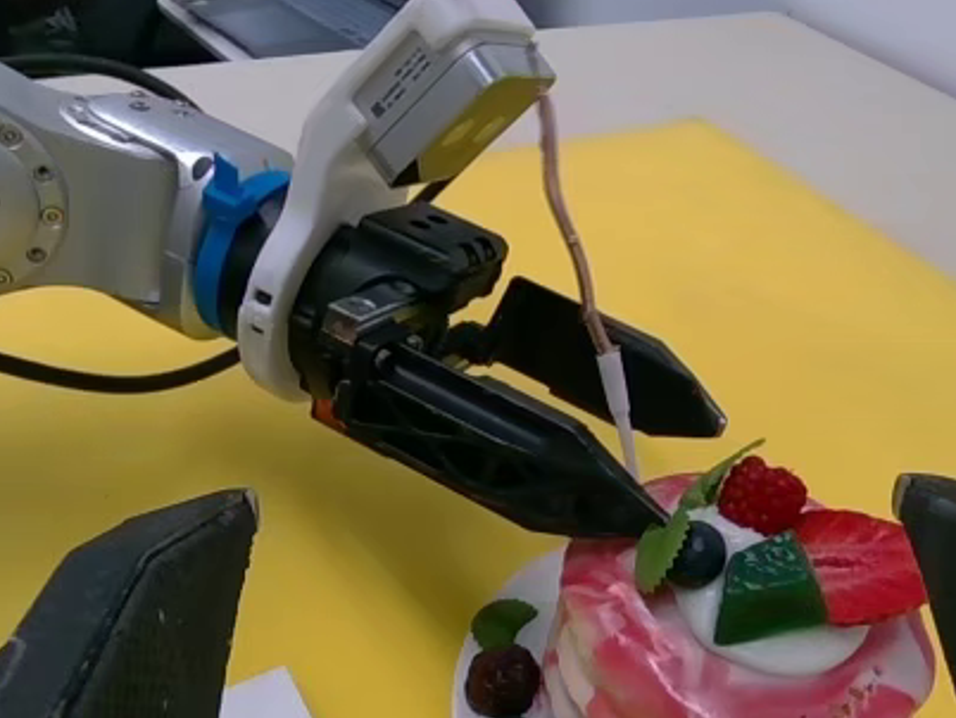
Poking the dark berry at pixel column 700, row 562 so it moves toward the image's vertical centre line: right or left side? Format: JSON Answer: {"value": "right"}
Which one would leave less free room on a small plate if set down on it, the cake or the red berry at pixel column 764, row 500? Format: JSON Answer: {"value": "the cake"}
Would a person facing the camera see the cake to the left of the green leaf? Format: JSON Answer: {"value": "yes"}
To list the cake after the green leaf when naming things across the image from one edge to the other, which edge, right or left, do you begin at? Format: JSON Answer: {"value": "left"}
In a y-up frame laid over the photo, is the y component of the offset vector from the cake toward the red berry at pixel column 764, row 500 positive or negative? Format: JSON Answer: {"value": "positive"}
